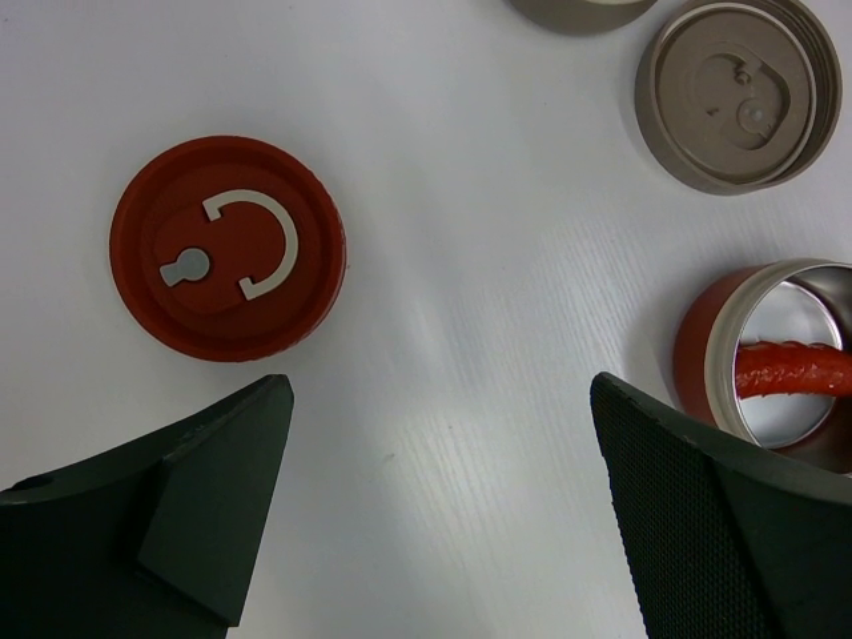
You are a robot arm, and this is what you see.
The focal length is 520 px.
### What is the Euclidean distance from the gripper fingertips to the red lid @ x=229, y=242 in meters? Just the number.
0.162

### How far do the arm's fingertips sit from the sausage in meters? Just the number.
0.228

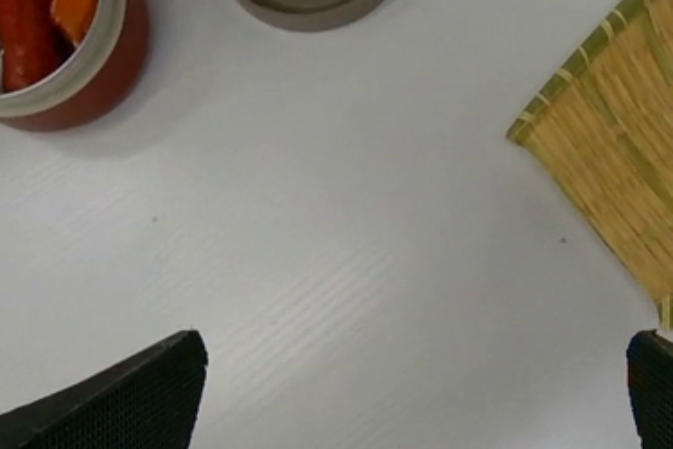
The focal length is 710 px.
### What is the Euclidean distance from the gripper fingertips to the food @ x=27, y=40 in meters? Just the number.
0.325

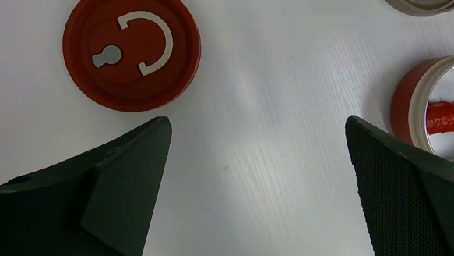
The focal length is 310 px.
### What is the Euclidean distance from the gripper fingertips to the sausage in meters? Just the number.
0.218

